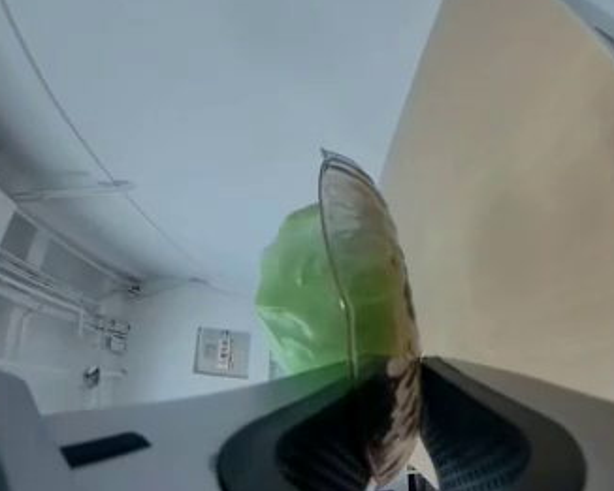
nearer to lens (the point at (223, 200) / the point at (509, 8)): the point at (509, 8)
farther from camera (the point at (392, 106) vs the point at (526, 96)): the point at (392, 106)
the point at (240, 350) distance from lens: 301.6 cm
